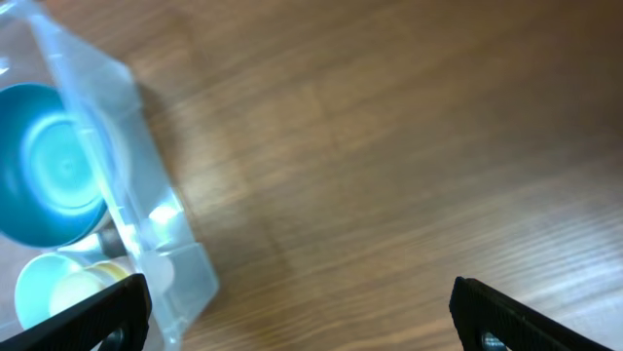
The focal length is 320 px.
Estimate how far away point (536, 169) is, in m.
0.35
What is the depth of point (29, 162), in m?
0.43
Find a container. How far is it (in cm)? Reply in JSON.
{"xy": [31, 29], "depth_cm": 33.4}
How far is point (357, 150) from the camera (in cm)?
38.3
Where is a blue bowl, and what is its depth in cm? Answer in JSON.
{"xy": [53, 204], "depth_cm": 42.9}
